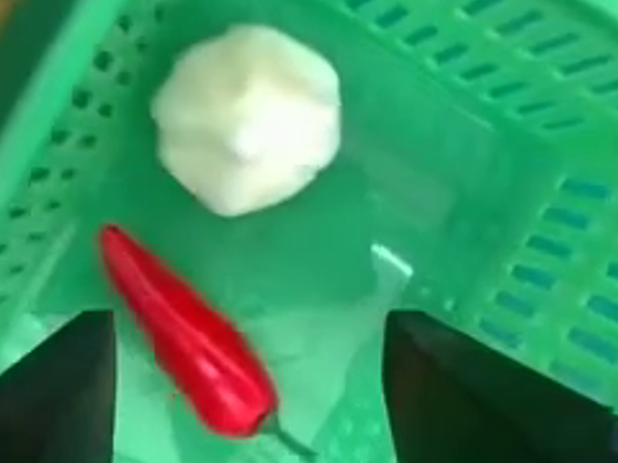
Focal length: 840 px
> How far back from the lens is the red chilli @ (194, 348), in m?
Approx. 0.170 m.
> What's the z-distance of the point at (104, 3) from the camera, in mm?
Approx. 116 mm.
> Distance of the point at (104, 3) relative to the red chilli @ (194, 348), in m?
Approx. 0.078 m.
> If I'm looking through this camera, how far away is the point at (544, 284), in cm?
Approx. 18.0 cm.
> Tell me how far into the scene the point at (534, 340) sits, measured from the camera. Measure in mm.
Approx. 175 mm.
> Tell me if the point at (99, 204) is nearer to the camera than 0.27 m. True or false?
True.
